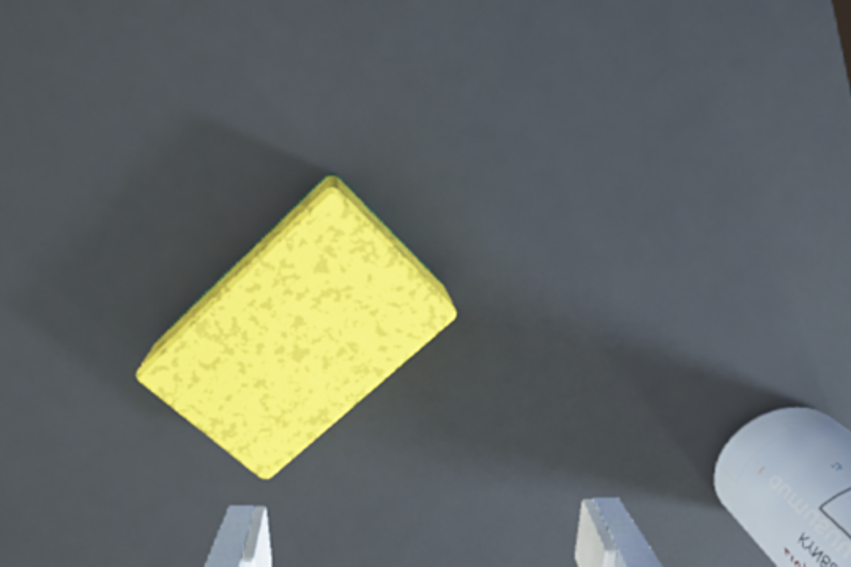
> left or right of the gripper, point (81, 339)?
left
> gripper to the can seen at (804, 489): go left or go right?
right
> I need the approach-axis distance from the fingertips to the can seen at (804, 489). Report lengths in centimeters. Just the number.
10.0
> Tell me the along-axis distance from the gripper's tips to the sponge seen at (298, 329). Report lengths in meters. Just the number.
0.108
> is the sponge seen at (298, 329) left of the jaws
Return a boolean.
true
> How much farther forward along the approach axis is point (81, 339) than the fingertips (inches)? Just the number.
5.4
